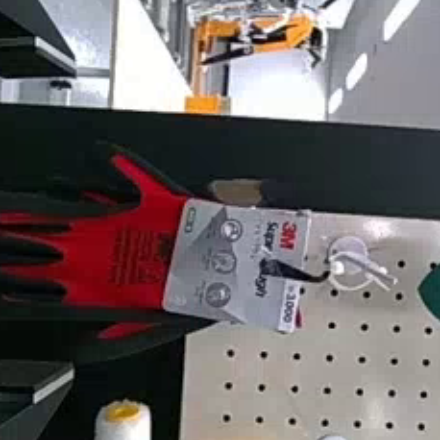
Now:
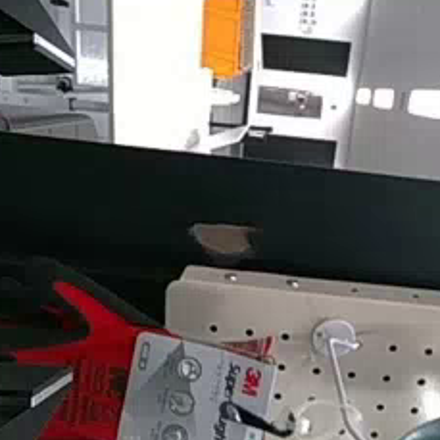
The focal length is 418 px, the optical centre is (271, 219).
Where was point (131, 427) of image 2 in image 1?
[177, 288]
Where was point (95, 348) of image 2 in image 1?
[144, 217]
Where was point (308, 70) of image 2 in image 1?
hidden
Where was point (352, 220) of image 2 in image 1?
[351, 167]
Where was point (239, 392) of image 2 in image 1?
[277, 247]
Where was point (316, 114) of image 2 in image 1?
hidden
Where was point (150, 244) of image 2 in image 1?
hidden
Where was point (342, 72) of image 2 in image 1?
hidden
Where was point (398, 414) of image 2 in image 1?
[415, 335]
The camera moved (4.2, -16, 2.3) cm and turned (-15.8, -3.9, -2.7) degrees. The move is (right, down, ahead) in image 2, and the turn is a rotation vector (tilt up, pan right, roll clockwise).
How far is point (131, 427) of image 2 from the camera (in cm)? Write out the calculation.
In image 1: (177, 288)
Lens distortion: small
With the camera's turn undone = (177, 288) rotated by (15.8, 3.9, 2.7) degrees = (207, 168)
Shift in y = 168 - 427 = -259 px
Pixels from centre = 168 - 219 = -51 px
Depth = (focal length · move down - pixels from centre · move ahead) / shift = (418 · (-16) - (-51) · 2.3) / (-259) = (-6688 - (-117.3)) / (-259) = -6570.7 / (-259) = 25.4 cm
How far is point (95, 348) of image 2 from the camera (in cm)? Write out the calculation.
In image 1: (144, 217)
Lens distortion: small
With the camera's turn undone = (144, 217) rotated by (15.8, 3.9, 2.7) degrees = (173, 94)
Shift in y = 94 - 348 = -254 px
Pixels from centre = 94 - 219 = -125 px
Depth = (focal length · move down - pixels from centre · move ahead) / shift = (418 · (-16) - (-125) · 2.3) / (-254) = (-6688 - (-287.5)) / (-254) = -6400.5 / (-254) = 25.2 cm
